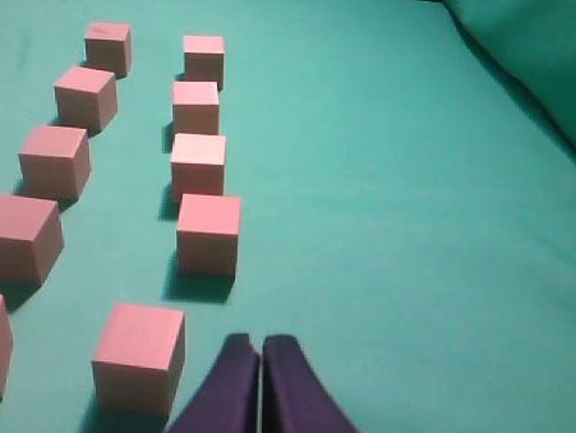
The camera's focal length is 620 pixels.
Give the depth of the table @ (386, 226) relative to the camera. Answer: 35.3 cm
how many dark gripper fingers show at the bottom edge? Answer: Two fingers
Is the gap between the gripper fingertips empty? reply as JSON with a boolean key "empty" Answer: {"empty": true}
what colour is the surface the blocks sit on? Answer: The surface is green.
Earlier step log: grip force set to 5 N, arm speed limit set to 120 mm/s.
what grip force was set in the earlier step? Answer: The grip force was set to 5 N.
